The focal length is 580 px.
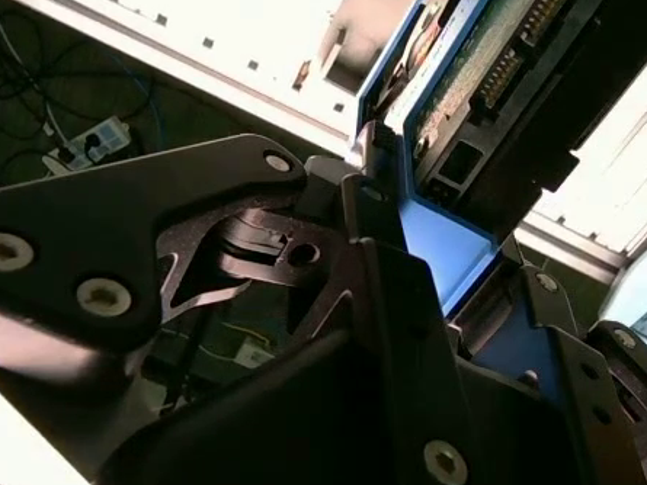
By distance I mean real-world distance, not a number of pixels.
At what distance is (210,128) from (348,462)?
1409 mm

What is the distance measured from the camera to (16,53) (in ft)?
4.478

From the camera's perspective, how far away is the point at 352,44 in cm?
45.6

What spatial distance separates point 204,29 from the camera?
0.471m

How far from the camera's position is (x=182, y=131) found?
1.427 m

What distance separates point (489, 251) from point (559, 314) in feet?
0.076

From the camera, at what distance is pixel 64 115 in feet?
4.712

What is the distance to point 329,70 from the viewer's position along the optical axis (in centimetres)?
44.3

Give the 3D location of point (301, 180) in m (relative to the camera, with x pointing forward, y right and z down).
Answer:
(0.112, -0.004, -0.012)

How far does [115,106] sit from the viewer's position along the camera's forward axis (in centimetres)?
141.2

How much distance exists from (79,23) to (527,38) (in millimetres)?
452

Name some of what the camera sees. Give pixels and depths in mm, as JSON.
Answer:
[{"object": "disk", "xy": [540, 10], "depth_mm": 114}]

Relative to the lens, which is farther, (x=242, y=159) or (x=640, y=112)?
(x=640, y=112)

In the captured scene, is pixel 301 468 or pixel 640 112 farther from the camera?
pixel 640 112

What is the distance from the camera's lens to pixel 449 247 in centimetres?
13.4

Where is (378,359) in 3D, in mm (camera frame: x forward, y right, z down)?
(78, 8, 16)

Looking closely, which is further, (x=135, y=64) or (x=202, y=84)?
(x=135, y=64)

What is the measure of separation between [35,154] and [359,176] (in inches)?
61.88
